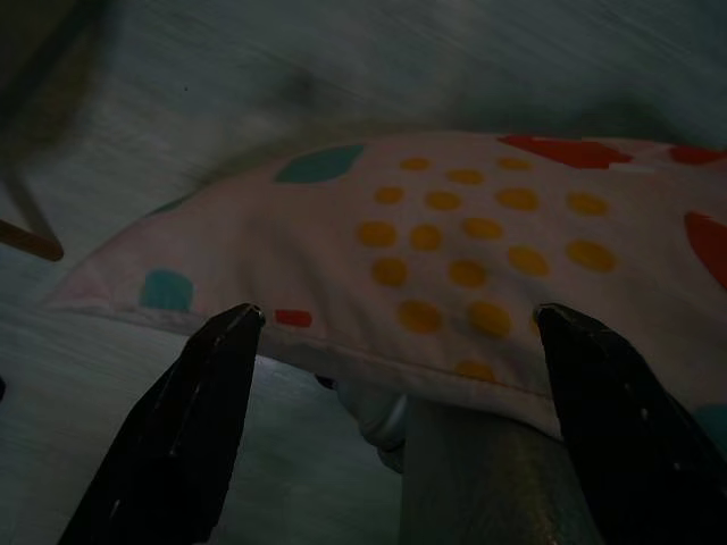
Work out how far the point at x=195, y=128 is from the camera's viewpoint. 55.9 cm.
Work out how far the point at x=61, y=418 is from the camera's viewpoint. 54.9 cm.
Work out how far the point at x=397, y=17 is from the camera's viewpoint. 59.1 cm.
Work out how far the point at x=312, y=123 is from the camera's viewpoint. 58.0 cm.
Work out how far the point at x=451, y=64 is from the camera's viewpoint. 60.2 cm.
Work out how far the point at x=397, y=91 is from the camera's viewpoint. 59.0 cm.
